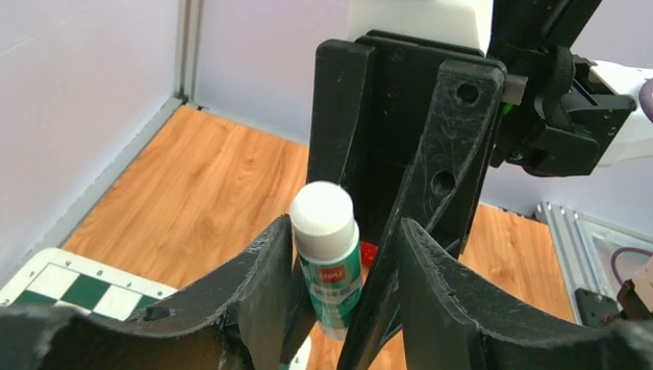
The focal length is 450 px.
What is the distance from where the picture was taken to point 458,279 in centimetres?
9.2

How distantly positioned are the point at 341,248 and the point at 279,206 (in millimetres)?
563

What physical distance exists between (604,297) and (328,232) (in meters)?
0.771

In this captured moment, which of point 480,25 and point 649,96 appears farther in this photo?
point 649,96

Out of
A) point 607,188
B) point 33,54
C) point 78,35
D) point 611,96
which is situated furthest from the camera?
point 607,188

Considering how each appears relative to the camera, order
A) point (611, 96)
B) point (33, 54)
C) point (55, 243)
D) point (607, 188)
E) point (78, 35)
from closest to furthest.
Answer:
1. point (611, 96)
2. point (33, 54)
3. point (78, 35)
4. point (55, 243)
5. point (607, 188)

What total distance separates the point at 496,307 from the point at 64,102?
1.827 ft

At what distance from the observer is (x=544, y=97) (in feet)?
0.805

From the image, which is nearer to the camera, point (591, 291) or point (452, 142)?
point (452, 142)

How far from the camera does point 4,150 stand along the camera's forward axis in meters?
0.449

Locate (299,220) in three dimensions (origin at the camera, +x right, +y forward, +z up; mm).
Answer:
(-7, 123, -10)

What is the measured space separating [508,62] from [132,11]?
1.750 feet

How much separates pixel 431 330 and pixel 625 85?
0.282 m

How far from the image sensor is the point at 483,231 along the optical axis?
76.8 centimetres

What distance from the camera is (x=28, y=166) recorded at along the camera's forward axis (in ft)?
1.617

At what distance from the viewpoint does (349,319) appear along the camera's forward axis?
15.8 centimetres

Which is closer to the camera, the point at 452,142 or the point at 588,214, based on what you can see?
the point at 452,142

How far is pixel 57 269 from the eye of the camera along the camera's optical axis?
524mm

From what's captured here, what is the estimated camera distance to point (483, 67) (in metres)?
0.154

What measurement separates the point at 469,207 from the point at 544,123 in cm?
10.5

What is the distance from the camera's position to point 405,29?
0.177m

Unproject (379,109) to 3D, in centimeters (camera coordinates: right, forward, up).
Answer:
(2.2, 18.5, 3.1)

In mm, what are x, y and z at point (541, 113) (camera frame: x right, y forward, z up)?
(123, 250, 41)
